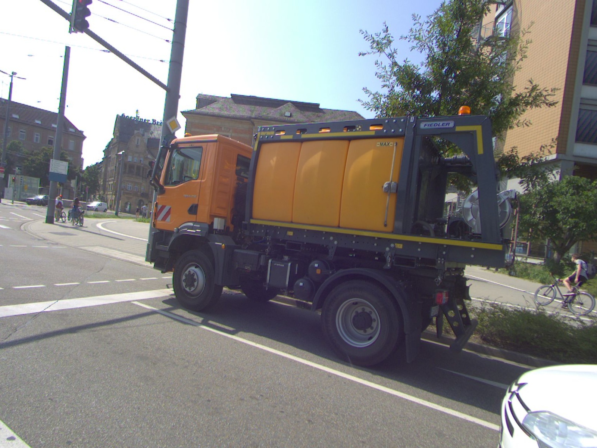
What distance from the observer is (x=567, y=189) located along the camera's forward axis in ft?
70.9

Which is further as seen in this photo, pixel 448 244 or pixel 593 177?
pixel 593 177

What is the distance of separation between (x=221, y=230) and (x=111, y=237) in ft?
44.2

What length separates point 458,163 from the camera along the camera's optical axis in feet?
19.4

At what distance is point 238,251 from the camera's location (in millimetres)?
5962

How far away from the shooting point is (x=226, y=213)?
21.5ft

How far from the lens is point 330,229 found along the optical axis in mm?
4982

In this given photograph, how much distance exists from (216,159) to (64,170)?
67.5ft

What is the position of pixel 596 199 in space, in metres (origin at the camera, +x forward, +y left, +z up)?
(20.28, -15.53, 1.23)

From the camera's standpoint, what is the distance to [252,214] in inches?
226

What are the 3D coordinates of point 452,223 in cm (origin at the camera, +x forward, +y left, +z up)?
(628, -255, 1)

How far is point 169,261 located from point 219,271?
1827 mm

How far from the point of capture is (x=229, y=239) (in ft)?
20.3

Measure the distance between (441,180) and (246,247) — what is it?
3635mm

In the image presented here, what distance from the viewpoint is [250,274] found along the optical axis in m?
5.86

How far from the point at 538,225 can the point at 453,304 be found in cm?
2251

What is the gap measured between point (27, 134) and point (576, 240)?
303 feet

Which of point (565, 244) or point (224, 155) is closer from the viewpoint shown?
point (224, 155)

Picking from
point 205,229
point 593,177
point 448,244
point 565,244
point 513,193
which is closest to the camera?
point 448,244

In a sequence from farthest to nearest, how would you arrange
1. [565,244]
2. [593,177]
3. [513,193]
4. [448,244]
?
[593,177] → [565,244] → [513,193] → [448,244]

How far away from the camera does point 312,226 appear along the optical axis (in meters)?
5.13

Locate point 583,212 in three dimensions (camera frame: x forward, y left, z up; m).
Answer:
(20.65, -15.16, 0.59)

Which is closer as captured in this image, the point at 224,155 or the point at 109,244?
the point at 224,155
